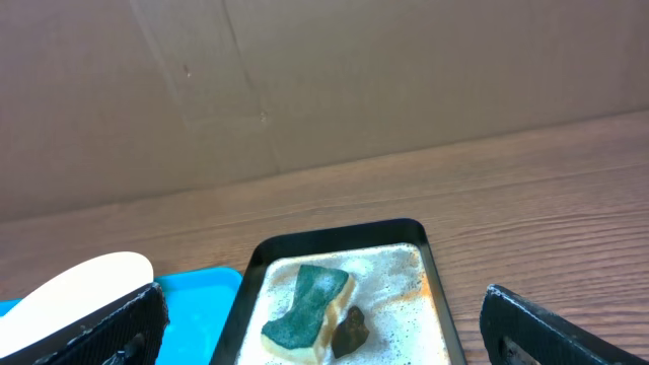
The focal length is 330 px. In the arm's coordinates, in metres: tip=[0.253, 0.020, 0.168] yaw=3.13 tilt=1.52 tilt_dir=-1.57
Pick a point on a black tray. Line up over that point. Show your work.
Black tray: at (386, 232)
Spot straight below the gripper: below the image
Offset right in the image ≈ 0.036 m
Offset up in the image ≈ 0.230 m
Image right, in the arm's axes = (cos(yaw), sin(yaw)) = (cos(3.13), sin(3.13)) = (-1.000, 0.012)
Image up, in the arm's axes = (-sin(yaw), cos(yaw)) = (-0.012, -1.000)
Move = offset right × image right + offset up × image up = 0.036 × (-1.000, 0.012) + 0.230 × (-0.012, -1.000) = (-0.039, -0.230) m
New position = tip + move = (0.253, 0.020) + (-0.039, -0.230) = (0.214, -0.210) m
Length of the move = √((-0.039)² + (-0.230)²) = 0.233 m
Already lined up (within 0.02 m)? 0.233 ≥ 0.02, so no
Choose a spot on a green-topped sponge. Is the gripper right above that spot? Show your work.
Green-topped sponge: at (296, 335)
Spot straight below the gripper: below the image
Offset right in the image ≈ -0.056 m
Offset up in the image ≈ 0.110 m
Image right, in the arm's axes = (cos(yaw), sin(yaw)) = (cos(3.13), sin(3.13)) = (-1.000, 0.012)
Image up, in the arm's axes = (-sin(yaw), cos(yaw)) = (-0.012, -1.000)
Move = offset right × image right + offset up × image up = -0.056 × (-1.000, 0.012) + 0.110 × (-0.012, -1.000) = (0.055, -0.111) m
New position = tip + move = (0.253, 0.020) + (0.055, -0.111) = (0.308, -0.091) m
Length of the move = √(0.055² + (-0.111)²) = 0.124 m
Lined up (within 0.02 m)? 0.124 ≥ 0.02, so no
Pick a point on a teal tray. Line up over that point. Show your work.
Teal tray: at (199, 290)
Spot straight below the gripper: below the image
Offset right in the image ≈ -0.192 m
Offset up in the image ≈ 0.215 m
Image right, in the arm's axes = (cos(yaw), sin(yaw)) = (cos(3.13), sin(3.13)) = (-1.000, 0.012)
Image up, in the arm's axes = (-sin(yaw), cos(yaw)) = (-0.012, -1.000)
Move = offset right × image right + offset up × image up = -0.192 × (-1.000, 0.012) + 0.215 × (-0.012, -1.000) = (0.189, -0.217) m
New position = tip + move = (0.253, 0.020) + (0.189, -0.217) = (0.442, -0.197) m
Length of the move = √(0.189² + (-0.217)²) = 0.288 m
Already lined up (within 0.02 m)? 0.288 ≥ 0.02, so no
